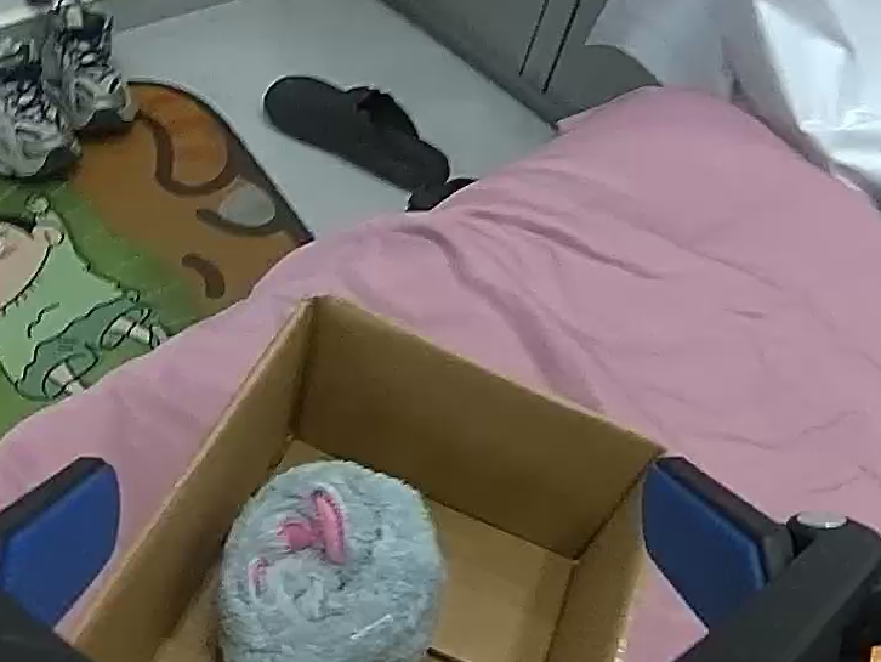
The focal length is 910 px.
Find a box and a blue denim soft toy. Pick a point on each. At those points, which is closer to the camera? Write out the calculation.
Box: at (530, 486), depth ~ 36.2 cm
Blue denim soft toy: at (329, 586), depth ~ 29.3 cm
Compare the depths: 29.3 < 36.2
Closer: blue denim soft toy
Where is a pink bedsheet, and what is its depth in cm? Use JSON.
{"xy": [666, 272], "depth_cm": 53.2}
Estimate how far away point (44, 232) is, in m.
1.064
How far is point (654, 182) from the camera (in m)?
0.596
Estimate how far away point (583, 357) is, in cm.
45.5
